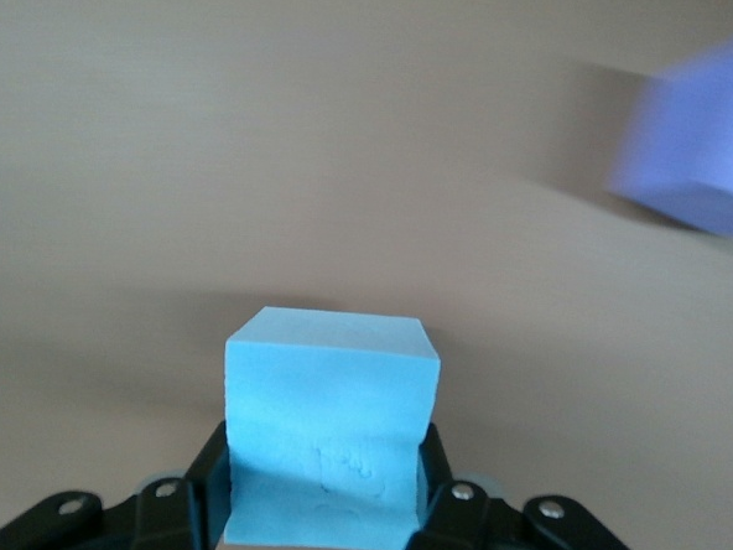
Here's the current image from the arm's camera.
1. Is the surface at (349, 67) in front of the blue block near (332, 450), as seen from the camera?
Nope
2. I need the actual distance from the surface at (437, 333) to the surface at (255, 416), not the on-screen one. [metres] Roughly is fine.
Roughly 0.13 m
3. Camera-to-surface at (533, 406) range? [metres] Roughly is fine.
Roughly 0.25 m
